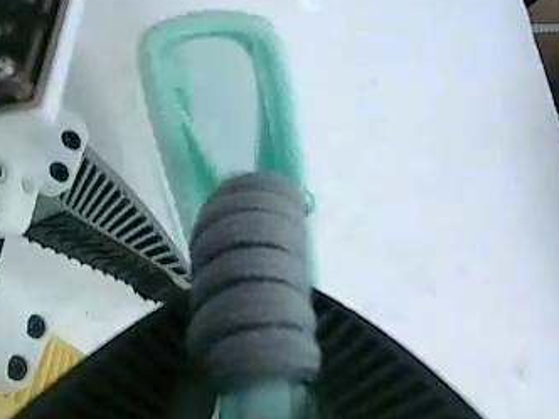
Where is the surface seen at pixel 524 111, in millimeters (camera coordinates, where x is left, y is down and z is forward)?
(-174, -69, 533)

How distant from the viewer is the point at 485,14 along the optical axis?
542 mm

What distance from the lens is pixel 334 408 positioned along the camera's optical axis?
0.10 m

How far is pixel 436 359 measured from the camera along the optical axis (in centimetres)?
44.3

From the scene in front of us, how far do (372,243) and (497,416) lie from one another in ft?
0.42

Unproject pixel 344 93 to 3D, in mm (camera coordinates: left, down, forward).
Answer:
(-40, -71, 460)

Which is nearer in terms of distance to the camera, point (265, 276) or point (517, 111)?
point (265, 276)

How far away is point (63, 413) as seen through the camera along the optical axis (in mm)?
96

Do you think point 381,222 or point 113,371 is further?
point 381,222

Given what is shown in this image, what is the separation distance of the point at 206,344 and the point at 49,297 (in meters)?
0.26

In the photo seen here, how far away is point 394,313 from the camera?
43.7cm

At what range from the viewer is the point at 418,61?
497mm

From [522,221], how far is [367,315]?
146 mm

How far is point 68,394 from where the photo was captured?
0.10 meters

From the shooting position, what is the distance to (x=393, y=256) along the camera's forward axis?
0.45m

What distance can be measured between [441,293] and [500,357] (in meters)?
0.06

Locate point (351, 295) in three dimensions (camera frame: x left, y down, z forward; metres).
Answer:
(-0.040, 0.048, 0.425)

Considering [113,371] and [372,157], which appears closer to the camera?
[113,371]

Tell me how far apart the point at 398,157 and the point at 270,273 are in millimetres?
367

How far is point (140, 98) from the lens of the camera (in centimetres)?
39.4

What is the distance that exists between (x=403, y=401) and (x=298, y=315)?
19mm
